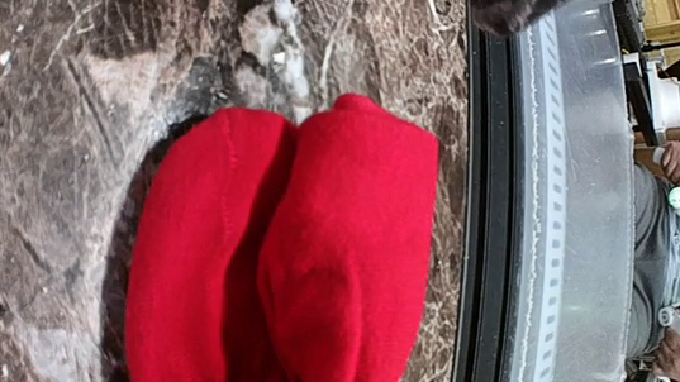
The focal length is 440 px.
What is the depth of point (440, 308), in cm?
14.2
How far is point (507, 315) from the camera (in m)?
0.184
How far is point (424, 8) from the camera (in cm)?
15.0
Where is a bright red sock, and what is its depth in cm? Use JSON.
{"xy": [345, 254], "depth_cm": 7.5}
